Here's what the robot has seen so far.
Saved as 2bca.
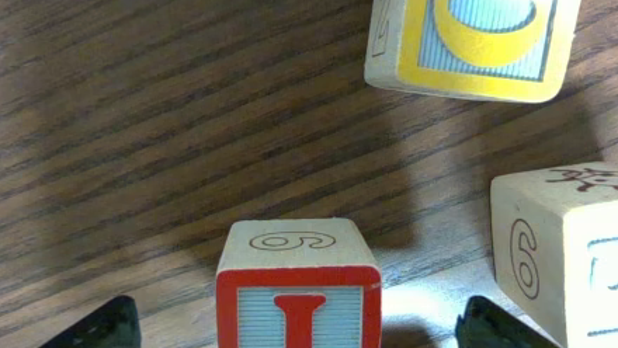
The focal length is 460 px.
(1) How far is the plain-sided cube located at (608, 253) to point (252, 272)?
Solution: approx 6.5 centimeters
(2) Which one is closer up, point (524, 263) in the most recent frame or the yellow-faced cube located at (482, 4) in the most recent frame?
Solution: That's the yellow-faced cube located at (482, 4) in the most recent frame.
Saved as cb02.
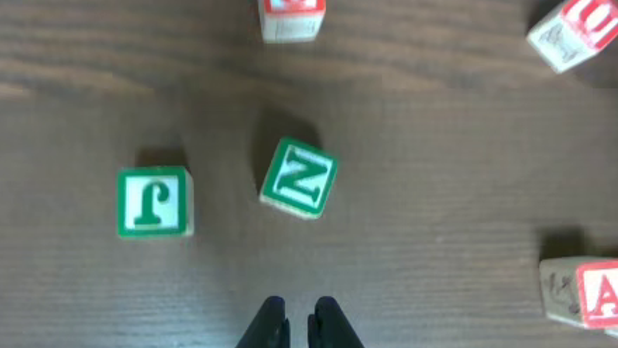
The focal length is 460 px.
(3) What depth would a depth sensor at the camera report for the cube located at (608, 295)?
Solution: The camera is 22.3 centimeters from the cube located at (608, 295).
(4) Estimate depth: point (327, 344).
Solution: Somewhere near 7.4 centimeters.
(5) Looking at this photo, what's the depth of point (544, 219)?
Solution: About 25.6 centimeters from the camera.
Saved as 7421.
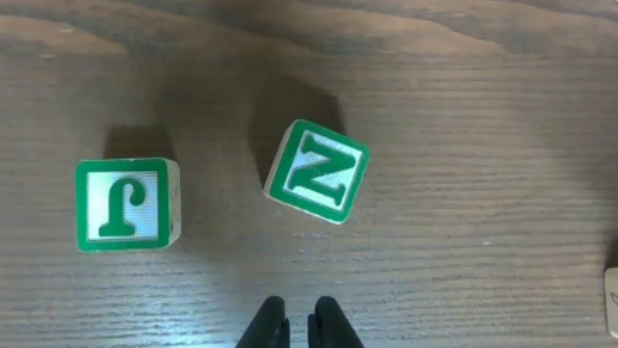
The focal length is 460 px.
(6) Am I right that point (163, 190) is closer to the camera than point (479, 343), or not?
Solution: Yes
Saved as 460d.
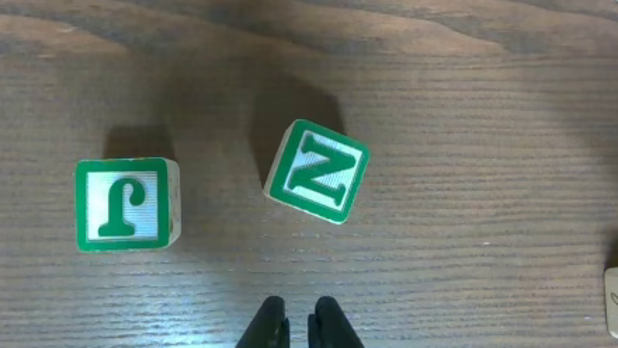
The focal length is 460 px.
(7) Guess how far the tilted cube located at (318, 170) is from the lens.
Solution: The tilted cube located at (318, 170) sits about 15.7 centimeters away.
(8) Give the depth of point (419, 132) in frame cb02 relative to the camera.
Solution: The camera is 25.2 centimeters from point (419, 132) in frame cb02.
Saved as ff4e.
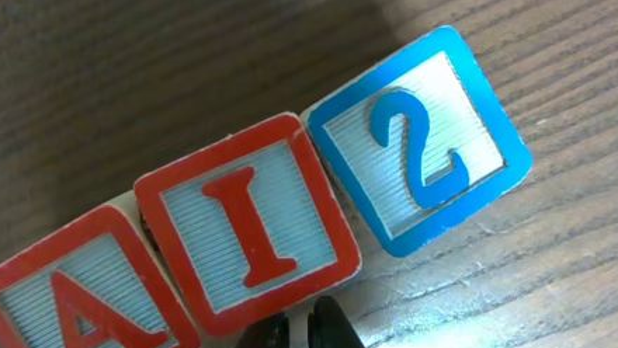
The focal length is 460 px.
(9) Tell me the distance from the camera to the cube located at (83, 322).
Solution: It's roughly 7.6 centimeters from the lens.
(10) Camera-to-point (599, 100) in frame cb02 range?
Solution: 27.0 centimeters from the camera.
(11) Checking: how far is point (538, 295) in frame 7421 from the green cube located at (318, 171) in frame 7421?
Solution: 11.9 centimeters
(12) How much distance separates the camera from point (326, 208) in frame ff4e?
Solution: The depth is 7.6 centimeters.
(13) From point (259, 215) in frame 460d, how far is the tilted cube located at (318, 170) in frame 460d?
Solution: My estimate is 4.0 centimeters.
